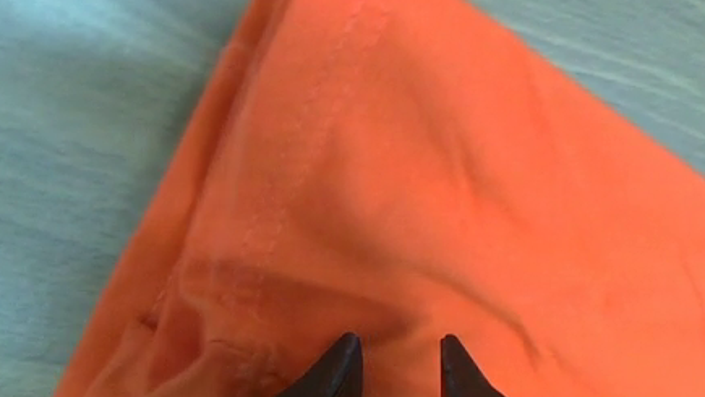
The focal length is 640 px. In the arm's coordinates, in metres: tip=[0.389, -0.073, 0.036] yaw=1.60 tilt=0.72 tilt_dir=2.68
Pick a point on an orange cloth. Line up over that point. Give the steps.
Orange cloth: pixel (389, 174)
Where the gripper would land: (375, 328)
Gap right in the image: about 0.002 m
Gap up in the image: about 0.039 m
Image right, in the arm's axes = (cos(yaw), sin(yaw)) = (cos(1.60), sin(1.60)) = (-0.029, 1.000)
Image up, in the arm's axes = (-sin(yaw), cos(yaw)) = (-1.000, -0.029)
Move = gap right * image right + gap up * image up = 0.002 * (-0.029, 1.000) + 0.039 * (-1.000, -0.029) = (-0.039, 0.001) m
Target = tip + move = (0.389, -0.073) + (-0.039, 0.001) = (0.350, -0.072) m
Distance to move = sqrt((-0.039)^2 + 0.001^2) = 0.039 m
Lined up to begin with (within 0.02 m)? 0.039 >= 0.02, so no
